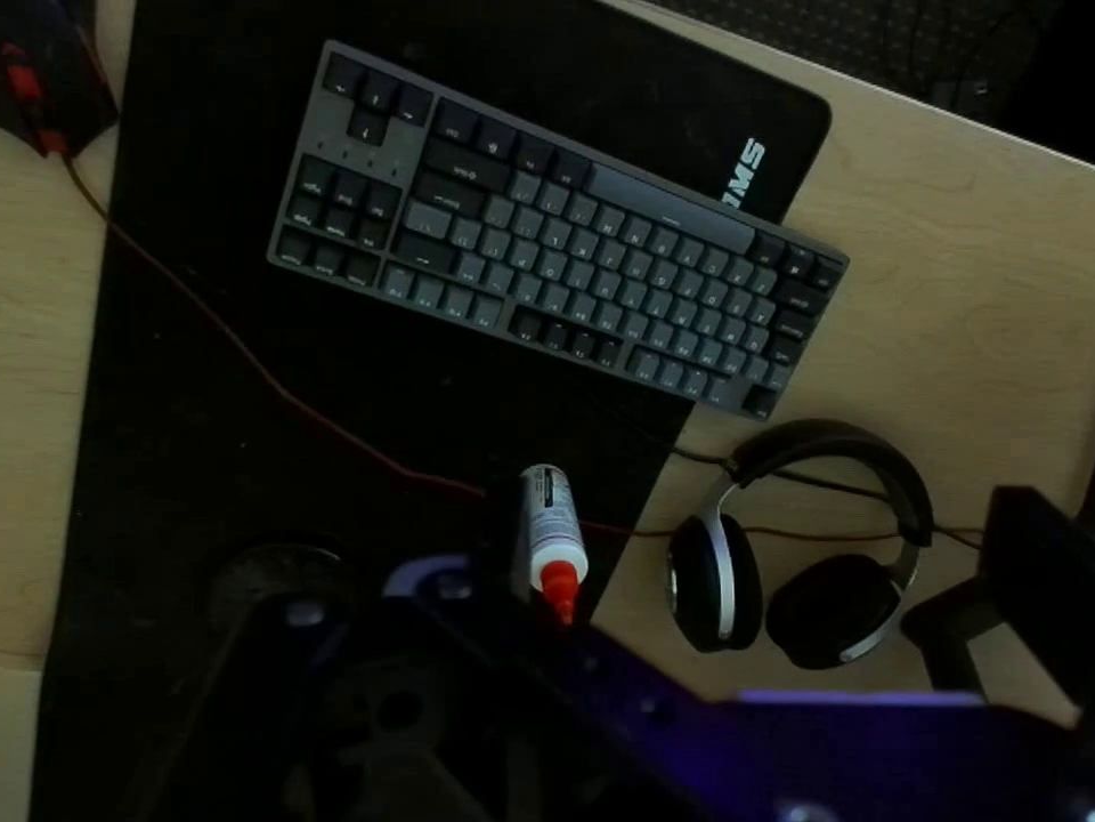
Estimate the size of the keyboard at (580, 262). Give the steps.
Real size ≈ 35.0 cm
Endpoints: (295, 148), (802, 351)
Size in the image = √((802 − 295)² + (351 − 148)²) = 546 px
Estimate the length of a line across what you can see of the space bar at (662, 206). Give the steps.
Real size ≈ 11.2 cm
Endpoints: (591, 178), (751, 242)
Size in the image = √((751 − 591)² + (242 − 178)²) = 172 px
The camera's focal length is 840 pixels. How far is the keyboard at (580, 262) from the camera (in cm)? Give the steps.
Distance from the camera = focal length × real size ÷ size in the image = 840 × 35.0 ÷ 546 = 53.8 cm
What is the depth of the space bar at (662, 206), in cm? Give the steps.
Distance from the camera = focal length × real size ÷ size in the image = 840 × 11.2 ÷ 172 = 54.7 cm
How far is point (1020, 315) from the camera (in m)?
0.64
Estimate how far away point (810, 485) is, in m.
0.69
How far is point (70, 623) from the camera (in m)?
0.63
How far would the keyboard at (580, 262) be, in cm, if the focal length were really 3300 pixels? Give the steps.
Distance from the camera = focal length × real size ÷ size in the image = 3300 × 35.0 ÷ 546 = 211.5 cm
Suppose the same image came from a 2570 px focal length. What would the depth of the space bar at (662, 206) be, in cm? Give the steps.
Distance from the camera = focal length × real size ÷ size in the image = 2570 × 11.2 ÷ 172 = 167.3 cm
